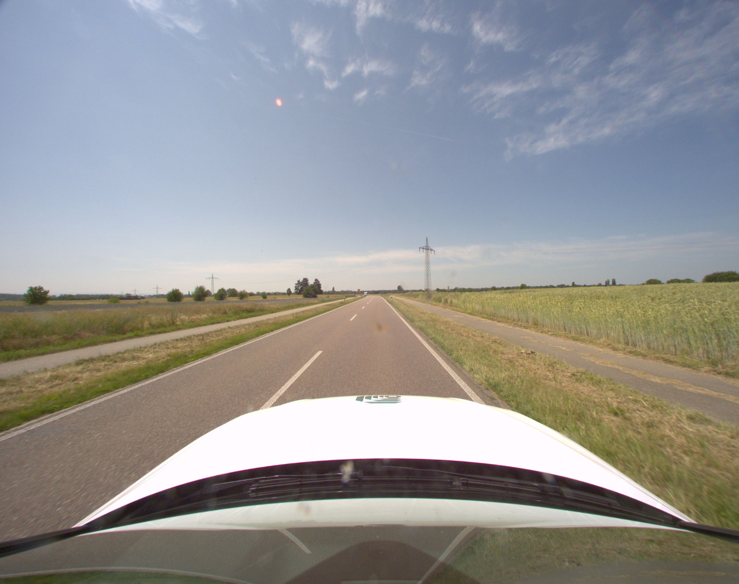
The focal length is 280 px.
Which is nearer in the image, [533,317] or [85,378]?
[85,378]

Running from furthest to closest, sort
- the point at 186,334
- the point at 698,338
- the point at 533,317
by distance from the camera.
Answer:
the point at 533,317, the point at 186,334, the point at 698,338

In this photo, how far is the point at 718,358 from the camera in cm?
602

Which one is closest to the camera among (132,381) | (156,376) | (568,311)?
(132,381)

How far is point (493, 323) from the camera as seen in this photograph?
620 inches

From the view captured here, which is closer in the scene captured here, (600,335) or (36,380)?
(36,380)

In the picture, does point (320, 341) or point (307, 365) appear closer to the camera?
point (307, 365)

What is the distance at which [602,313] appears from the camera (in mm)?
10966

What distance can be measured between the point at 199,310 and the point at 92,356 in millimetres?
14125

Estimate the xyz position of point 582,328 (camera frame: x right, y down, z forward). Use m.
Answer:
(8.47, 1.55, 11.29)

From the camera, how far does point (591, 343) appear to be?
916 cm

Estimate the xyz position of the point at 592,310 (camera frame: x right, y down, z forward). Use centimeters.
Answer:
(896, 81, 1139)

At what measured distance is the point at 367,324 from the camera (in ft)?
44.3

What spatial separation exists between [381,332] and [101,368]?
8098 mm

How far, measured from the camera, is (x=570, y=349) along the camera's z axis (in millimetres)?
8442

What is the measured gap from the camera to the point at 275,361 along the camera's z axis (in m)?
6.29

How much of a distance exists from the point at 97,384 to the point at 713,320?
13996mm

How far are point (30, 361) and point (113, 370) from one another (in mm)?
4108

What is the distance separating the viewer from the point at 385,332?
10634mm

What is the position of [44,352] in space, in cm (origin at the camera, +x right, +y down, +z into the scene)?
(-1089, 203, 911)

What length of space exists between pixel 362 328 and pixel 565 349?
729cm

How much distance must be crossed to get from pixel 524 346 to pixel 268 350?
318 inches

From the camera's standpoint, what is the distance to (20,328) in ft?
33.7
